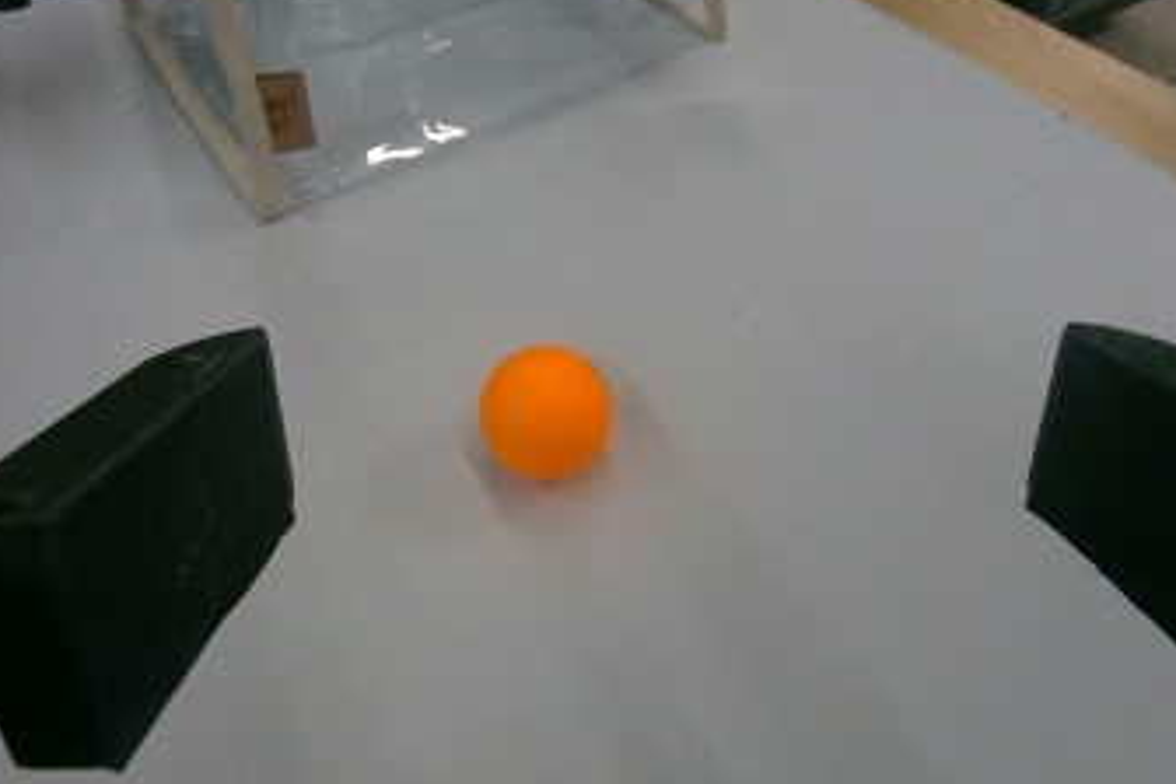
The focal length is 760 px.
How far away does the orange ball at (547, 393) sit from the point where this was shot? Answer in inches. about 8.5 inches
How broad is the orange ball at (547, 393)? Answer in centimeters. about 3.8 centimeters
